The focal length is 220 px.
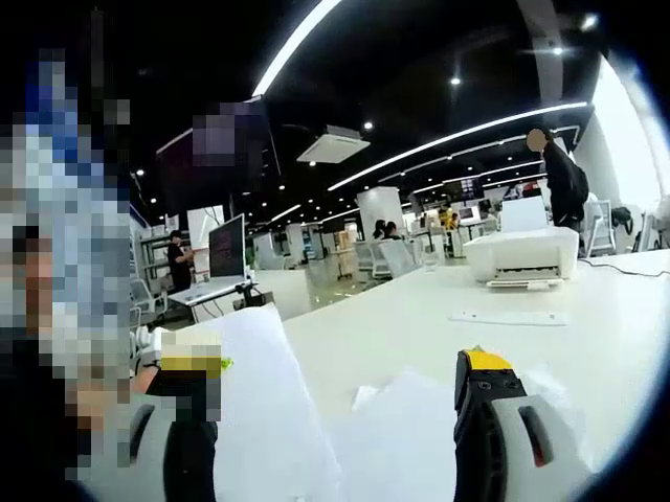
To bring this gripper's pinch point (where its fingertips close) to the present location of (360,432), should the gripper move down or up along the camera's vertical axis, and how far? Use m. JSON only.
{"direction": "down", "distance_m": 0.155}

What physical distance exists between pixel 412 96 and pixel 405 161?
2.60m

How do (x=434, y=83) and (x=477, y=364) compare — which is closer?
(x=477, y=364)

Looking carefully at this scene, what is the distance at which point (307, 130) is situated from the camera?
298.2 cm

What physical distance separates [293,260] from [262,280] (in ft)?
10.55

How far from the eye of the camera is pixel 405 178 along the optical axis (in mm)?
5549

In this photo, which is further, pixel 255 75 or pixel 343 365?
pixel 255 75

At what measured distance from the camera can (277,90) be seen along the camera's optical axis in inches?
79.71

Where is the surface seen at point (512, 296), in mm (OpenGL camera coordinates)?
(477, -115, -446)

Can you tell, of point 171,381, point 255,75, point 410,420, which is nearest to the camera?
point 171,381

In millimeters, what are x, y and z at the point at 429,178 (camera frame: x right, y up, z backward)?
(2602, 2100, -5464)

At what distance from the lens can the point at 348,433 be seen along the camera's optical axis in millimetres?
197

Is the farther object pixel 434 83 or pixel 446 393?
pixel 434 83

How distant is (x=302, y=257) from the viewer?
5397 millimetres

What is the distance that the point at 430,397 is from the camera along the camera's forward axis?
0.23 metres

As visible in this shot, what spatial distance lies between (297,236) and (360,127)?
120.66 inches

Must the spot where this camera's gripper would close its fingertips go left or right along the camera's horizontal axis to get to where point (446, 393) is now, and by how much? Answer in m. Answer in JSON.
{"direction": "right", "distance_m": 0.137}

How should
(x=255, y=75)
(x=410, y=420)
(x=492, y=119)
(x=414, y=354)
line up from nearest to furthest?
(x=410, y=420) → (x=414, y=354) → (x=255, y=75) → (x=492, y=119)

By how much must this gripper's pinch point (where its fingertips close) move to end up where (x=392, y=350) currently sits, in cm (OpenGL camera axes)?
(9.7, -13.2, -25.8)

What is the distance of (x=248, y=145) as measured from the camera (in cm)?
72.3

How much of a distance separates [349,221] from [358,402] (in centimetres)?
541.3

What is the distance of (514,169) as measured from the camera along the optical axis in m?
4.29

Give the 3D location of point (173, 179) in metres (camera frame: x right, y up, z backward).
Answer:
(-0.736, 0.339, -0.756)

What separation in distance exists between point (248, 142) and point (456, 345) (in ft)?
2.95

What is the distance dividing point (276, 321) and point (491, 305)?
1.636ft

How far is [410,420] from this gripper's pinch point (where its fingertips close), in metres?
0.18

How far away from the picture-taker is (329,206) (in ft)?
17.94
